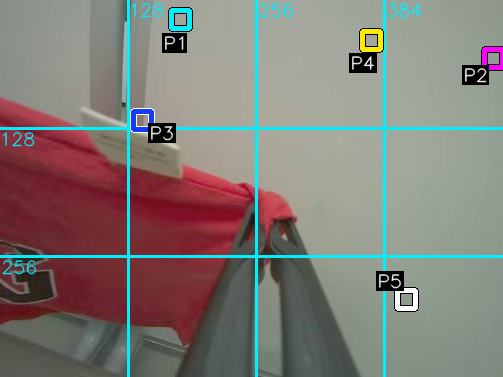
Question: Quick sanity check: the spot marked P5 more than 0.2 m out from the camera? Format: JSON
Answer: {"answer": true}

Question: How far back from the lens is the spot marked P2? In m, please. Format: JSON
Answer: {"answer_m": 0.306}

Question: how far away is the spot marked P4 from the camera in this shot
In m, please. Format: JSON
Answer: {"answer_m": 0.316}

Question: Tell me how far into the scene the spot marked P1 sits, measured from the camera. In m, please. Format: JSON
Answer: {"answer_m": 0.330}

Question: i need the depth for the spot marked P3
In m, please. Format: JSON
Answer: {"answer_m": 0.377}

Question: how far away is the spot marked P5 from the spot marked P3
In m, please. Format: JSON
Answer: {"answer_m": 0.515}

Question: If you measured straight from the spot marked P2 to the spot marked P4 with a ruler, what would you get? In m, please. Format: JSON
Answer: {"answer_m": 0.158}

